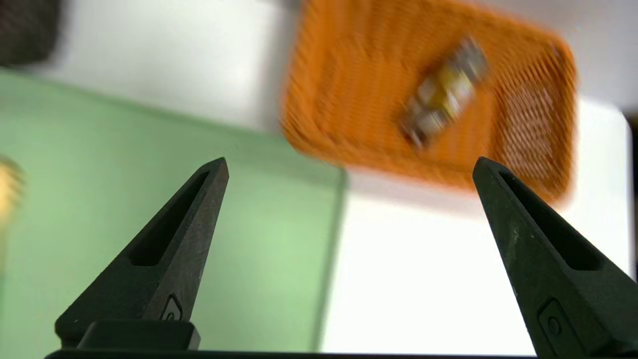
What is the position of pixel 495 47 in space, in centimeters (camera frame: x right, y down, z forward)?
(19.5, -15.1, 36.0)

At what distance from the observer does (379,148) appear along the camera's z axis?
0.371 meters

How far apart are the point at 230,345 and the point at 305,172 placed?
0.186 metres

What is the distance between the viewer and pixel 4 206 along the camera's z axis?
0.281 meters

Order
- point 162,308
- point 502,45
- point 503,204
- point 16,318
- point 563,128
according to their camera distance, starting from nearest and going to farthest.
1. point 162,308
2. point 503,204
3. point 16,318
4. point 563,128
5. point 502,45

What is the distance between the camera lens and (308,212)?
1.134 ft

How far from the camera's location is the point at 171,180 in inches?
12.68

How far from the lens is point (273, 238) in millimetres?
334

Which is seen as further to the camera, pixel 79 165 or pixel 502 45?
pixel 502 45

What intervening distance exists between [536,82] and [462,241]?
0.661ft

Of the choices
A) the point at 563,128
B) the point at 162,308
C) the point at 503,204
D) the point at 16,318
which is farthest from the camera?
the point at 563,128

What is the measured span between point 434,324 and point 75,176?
1.304 ft

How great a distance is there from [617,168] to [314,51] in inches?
17.88

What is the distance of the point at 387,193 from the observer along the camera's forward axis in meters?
0.369

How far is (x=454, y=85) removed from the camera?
34.0 cm

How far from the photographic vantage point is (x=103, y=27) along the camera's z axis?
0.337m

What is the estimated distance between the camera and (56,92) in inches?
12.35

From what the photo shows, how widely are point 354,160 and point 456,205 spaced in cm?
17.7

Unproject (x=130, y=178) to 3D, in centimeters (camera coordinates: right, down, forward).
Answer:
(-18.7, -0.3, 31.5)

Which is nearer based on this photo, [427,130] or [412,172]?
[412,172]

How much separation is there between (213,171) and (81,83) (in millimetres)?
311

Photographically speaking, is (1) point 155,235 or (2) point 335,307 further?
(2) point 335,307

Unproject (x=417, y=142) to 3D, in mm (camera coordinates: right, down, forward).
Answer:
(111, -46, 376)
